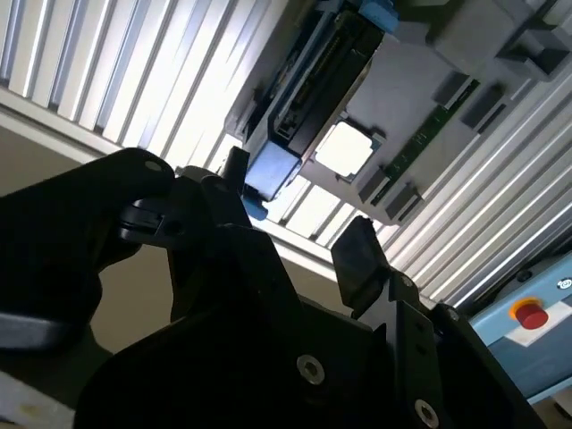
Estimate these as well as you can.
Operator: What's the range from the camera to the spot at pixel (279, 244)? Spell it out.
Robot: Forty centimetres.
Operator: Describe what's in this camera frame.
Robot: A black two-finger gripper is over a ribbed metal surface holding a grey fixture with a black and blue part and a narrow green board, with a red button on a blue panel at the right.
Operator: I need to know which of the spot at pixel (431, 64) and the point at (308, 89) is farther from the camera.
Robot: The spot at pixel (431, 64).
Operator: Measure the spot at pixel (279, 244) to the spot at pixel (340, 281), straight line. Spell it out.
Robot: Twenty-six centimetres.
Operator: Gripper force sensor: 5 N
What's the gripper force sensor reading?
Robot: 5 N
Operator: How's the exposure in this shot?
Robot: It's uneven, with blown-out bright patches on the metal and a very dark gripper.
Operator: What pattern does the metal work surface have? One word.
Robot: Stripes
